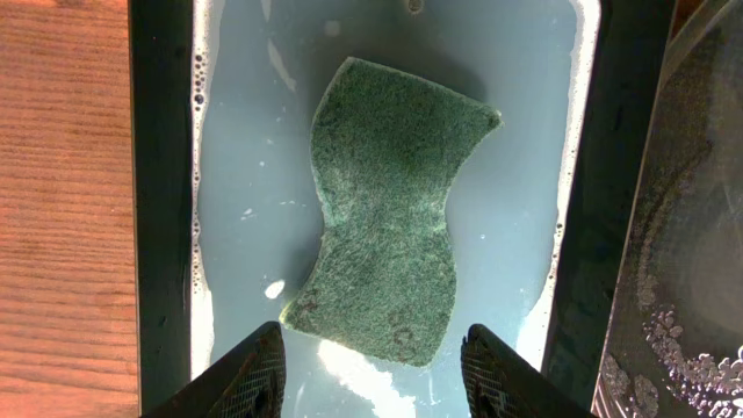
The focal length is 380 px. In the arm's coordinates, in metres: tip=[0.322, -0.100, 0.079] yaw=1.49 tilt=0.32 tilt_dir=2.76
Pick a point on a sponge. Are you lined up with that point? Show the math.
Sponge: at (388, 209)
Spot straight below the gripper: (358, 269)
Offset right in the picture ≈ 0.012 m
Offset up in the picture ≈ 0.025 m
Picture right, in the arm's axes = (cos(yaw), sin(yaw)) = (cos(1.49), sin(1.49)) = (0.081, 0.997)
Picture up, in the arm's axes = (-sin(yaw), cos(yaw)) = (-0.997, 0.081)
Move = offset right · picture right + offset up · picture up = 0.012 · (0.081, 0.997) + 0.025 · (-0.997, 0.081) = (-0.024, 0.014) m
Target = tip + move = (0.322, -0.100) + (-0.024, 0.014) = (0.298, -0.086) m
Length of the move = √((-0.024)² + 0.014²) = 0.028 m
Lined up (within 0.02 m)? 0.028 ≥ 0.02, so no
